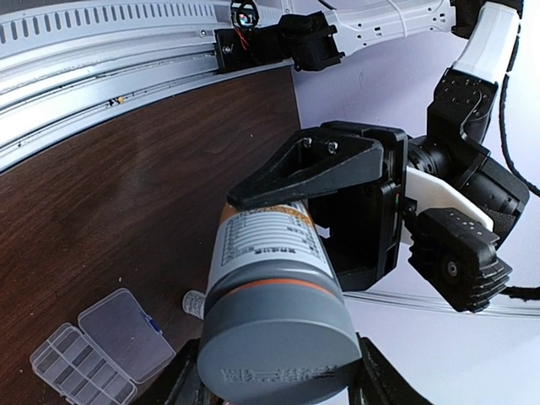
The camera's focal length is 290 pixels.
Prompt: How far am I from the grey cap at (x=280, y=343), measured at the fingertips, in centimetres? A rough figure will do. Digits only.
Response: 3

